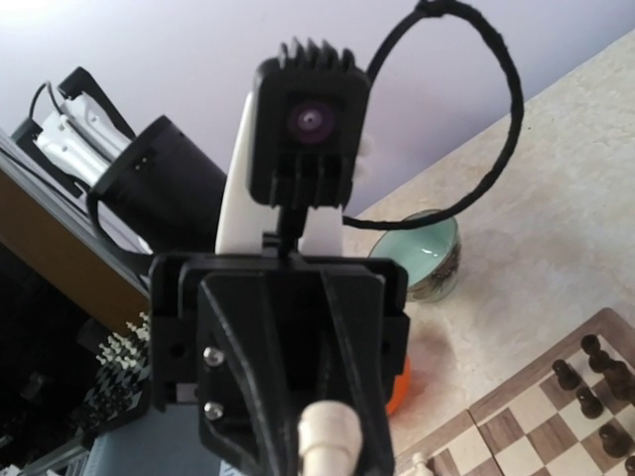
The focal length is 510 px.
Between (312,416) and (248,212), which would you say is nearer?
(312,416)

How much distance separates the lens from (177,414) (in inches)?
29.63

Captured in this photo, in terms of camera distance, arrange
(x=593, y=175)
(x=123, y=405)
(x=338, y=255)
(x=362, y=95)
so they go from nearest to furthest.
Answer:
1. (x=362, y=95)
2. (x=338, y=255)
3. (x=593, y=175)
4. (x=123, y=405)

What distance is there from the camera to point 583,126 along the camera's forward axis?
586mm

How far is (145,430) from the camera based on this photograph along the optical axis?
2.561 ft

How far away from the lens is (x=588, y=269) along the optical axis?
1.446ft

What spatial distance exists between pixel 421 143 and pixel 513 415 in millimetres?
518

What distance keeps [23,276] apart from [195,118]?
2.983 m

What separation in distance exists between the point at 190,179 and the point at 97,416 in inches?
32.49

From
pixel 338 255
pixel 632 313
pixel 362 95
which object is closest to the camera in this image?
pixel 362 95

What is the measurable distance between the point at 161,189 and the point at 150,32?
1.847 ft

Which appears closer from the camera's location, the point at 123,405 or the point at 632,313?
the point at 632,313

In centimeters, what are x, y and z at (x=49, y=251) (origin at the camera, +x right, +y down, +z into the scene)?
(-83.0, 4.1, 148.5)

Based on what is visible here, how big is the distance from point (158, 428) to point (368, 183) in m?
0.525

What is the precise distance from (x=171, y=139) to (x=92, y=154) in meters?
0.170

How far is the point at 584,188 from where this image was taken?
20.26 inches

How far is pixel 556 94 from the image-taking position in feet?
2.225

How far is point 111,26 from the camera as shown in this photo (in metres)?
0.684

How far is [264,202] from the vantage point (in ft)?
0.545

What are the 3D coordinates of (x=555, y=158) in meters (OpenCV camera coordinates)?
(0.298, -0.099, 0.584)

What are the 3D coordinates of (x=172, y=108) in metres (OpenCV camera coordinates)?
(-0.219, -0.202, 0.761)

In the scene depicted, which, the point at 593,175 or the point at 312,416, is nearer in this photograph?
the point at 312,416

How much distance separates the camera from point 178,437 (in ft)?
2.303
